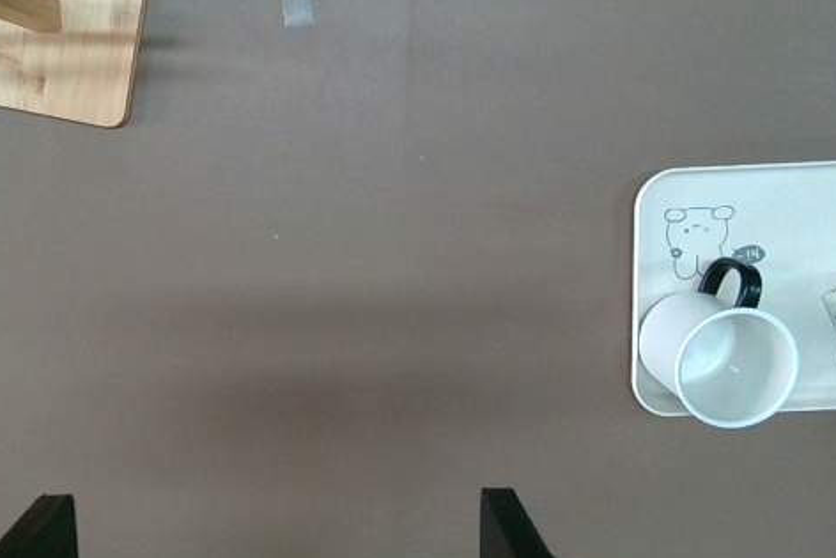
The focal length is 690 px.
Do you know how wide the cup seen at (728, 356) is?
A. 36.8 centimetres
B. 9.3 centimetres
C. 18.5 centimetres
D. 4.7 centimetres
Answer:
B.
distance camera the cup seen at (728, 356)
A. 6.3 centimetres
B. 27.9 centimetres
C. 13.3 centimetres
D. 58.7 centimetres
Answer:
D.
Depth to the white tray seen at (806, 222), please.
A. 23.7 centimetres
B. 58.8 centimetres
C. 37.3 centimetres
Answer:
B.
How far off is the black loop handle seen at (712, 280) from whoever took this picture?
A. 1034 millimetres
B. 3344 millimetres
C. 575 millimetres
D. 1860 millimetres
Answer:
C.
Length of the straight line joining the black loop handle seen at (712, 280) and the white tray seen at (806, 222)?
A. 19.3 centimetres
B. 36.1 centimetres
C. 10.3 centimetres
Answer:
C.
